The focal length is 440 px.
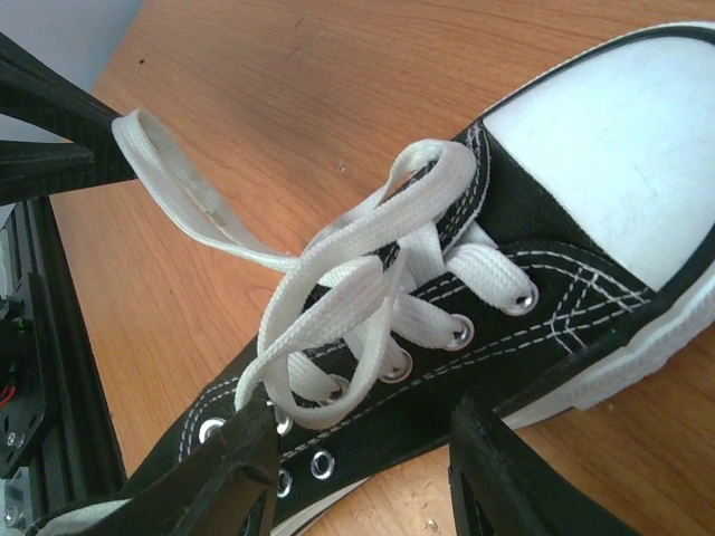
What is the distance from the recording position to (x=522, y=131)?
0.379ft

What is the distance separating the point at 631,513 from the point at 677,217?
75mm

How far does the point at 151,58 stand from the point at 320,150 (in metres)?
0.313

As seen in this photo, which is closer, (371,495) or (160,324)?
(371,495)

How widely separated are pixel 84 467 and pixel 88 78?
490 millimetres

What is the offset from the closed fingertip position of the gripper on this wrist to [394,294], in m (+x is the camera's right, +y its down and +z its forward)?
(0.008, -0.027, 0.008)

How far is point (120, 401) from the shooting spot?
26.5 centimetres

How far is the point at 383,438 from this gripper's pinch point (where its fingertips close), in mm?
24

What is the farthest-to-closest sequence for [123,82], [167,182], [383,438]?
[123,82]
[167,182]
[383,438]

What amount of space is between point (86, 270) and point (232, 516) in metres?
0.361

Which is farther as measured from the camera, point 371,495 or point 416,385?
point 371,495

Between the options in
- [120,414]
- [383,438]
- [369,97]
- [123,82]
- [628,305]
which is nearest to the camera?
[628,305]

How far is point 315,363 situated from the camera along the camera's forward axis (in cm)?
11.1

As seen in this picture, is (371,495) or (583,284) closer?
(583,284)

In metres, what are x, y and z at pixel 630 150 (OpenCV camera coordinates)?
(0.061, -0.026, 0.097)

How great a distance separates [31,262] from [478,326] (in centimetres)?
49.1

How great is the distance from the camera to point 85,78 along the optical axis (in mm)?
546

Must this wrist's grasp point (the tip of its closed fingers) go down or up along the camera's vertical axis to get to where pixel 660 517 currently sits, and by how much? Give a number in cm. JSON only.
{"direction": "down", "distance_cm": 2.7}

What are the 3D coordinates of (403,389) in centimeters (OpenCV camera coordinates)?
(1.2, 3.1, 11.0)

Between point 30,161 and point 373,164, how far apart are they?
0.130 meters

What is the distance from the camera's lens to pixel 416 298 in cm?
10.2

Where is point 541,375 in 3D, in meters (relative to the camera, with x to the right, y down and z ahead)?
(0.042, 0.025, 0.101)

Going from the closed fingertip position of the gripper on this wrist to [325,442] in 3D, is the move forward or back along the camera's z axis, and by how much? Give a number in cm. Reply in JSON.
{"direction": "forward", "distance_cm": 2.7}

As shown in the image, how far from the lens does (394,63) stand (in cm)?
21.5

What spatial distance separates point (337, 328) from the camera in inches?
3.66

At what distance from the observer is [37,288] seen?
39.6 cm

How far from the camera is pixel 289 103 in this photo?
10.18 inches
